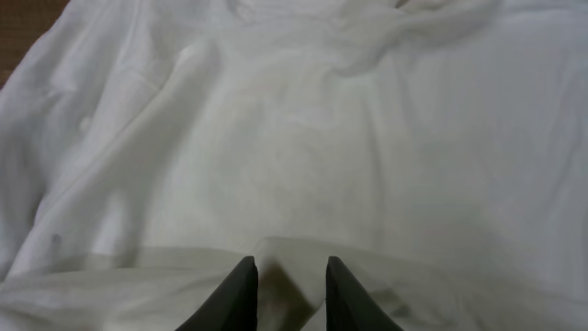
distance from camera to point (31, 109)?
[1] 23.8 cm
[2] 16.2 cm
[2]

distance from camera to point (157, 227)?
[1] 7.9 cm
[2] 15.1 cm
[2]

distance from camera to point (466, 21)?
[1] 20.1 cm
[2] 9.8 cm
[1]

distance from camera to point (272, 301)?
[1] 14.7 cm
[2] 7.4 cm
[1]

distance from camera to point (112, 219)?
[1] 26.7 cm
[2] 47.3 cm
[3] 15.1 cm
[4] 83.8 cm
[3]

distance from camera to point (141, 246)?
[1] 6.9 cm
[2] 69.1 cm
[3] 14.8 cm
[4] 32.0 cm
[3]

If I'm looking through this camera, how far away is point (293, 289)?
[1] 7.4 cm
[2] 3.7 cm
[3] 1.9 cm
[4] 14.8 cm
[4]

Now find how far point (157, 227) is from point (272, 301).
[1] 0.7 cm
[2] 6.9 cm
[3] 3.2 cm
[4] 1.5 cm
[2]

